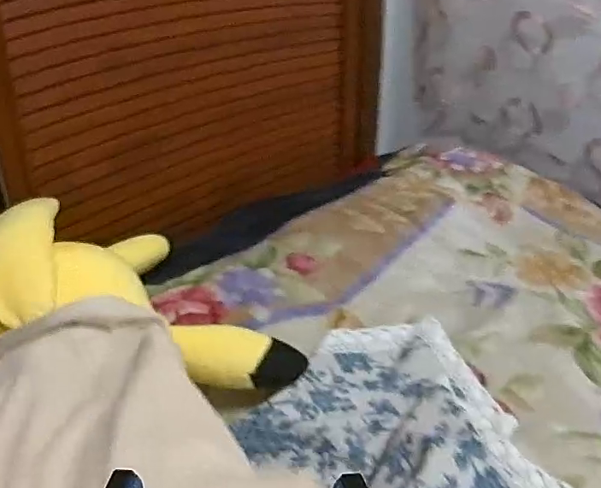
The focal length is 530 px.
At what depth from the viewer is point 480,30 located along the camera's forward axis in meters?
1.72

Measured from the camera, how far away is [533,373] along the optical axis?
0.65 metres

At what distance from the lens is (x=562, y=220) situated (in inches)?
40.32

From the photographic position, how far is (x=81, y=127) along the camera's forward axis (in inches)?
25.78

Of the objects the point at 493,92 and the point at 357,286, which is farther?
the point at 493,92

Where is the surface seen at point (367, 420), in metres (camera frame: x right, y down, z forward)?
(0.073, 0.181, 0.528)

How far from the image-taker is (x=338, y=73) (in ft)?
3.37

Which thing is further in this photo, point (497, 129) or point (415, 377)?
point (497, 129)

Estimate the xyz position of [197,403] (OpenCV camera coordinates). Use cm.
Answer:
(-3.9, 6.0, 19.1)

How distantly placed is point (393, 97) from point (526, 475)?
1798 millimetres

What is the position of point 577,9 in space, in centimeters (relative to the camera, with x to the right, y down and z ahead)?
(91.6, -80.9, 144.7)

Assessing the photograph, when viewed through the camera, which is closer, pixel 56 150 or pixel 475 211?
pixel 56 150

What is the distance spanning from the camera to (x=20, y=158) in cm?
59.6

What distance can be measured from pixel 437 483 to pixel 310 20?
79.8 cm

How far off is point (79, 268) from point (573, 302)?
2.457ft

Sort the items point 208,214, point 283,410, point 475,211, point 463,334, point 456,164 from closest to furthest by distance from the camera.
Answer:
point 283,410 → point 463,334 → point 208,214 → point 475,211 → point 456,164

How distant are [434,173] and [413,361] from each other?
56.7cm

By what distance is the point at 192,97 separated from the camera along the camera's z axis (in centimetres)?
78.3

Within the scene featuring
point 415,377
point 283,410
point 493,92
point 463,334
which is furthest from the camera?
point 493,92

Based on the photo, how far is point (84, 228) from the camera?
70.7 centimetres

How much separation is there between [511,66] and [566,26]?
264 mm

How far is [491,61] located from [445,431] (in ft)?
5.29

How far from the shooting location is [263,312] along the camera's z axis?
63.6 centimetres
